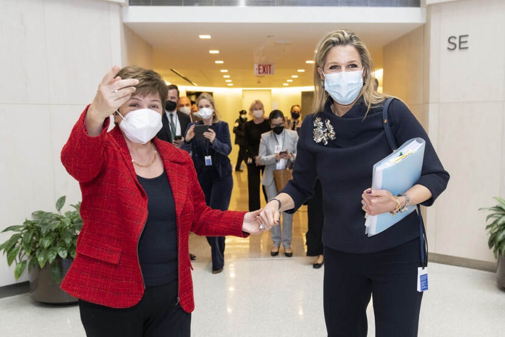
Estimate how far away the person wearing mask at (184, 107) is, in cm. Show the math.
Opposite edges: (180, 96), (190, 118)
Physical size ≈ 34.1 cm
Size in pixels = √((190 − 180)² + (118 − 96)²) = 24 px
Focal length ≈ 440 px
Depth = focal length × physical size ÷ size in pixels = 440 × 34.1 ÷ 24 = 625.2 cm
